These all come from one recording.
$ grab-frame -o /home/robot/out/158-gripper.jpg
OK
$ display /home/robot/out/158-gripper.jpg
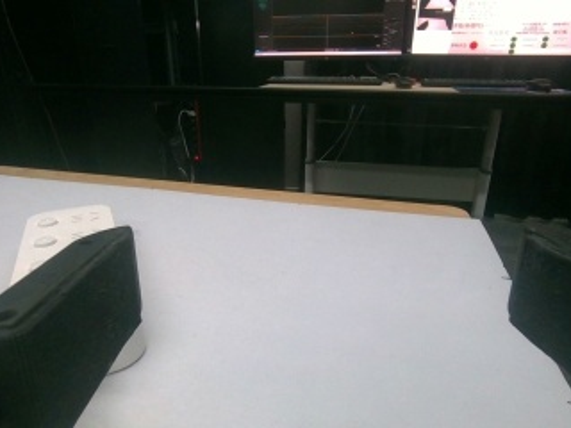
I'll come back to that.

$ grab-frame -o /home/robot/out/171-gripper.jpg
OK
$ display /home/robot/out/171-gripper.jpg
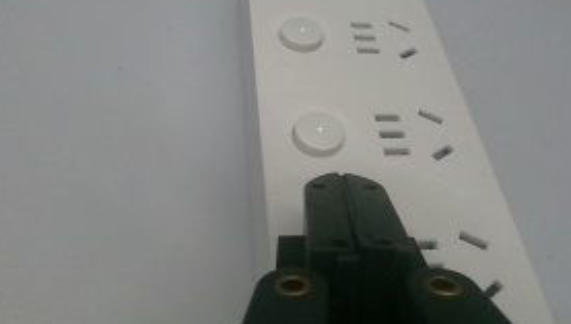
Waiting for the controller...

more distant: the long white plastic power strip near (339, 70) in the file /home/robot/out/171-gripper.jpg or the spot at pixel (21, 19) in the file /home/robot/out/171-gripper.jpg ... the spot at pixel (21, 19) in the file /home/robot/out/171-gripper.jpg
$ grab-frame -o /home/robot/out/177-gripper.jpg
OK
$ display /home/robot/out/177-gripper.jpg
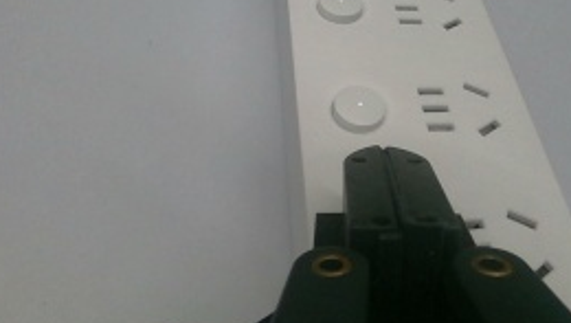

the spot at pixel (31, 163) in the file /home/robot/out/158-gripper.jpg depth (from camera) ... 1.5 meters
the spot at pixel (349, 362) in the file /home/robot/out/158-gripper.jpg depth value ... 0.2 meters
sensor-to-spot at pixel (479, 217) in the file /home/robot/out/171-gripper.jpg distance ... 0.1 meters
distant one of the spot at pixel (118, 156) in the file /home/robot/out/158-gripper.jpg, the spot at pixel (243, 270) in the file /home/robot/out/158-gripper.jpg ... the spot at pixel (118, 156) in the file /home/robot/out/158-gripper.jpg
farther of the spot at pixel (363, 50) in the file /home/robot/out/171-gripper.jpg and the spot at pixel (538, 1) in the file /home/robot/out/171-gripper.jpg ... the spot at pixel (538, 1) in the file /home/robot/out/171-gripper.jpg
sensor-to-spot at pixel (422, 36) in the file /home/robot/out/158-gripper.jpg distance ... 1.6 meters
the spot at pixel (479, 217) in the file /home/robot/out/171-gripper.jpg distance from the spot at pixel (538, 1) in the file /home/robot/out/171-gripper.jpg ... 0.2 meters
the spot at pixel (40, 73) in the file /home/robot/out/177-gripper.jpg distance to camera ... 0.2 meters
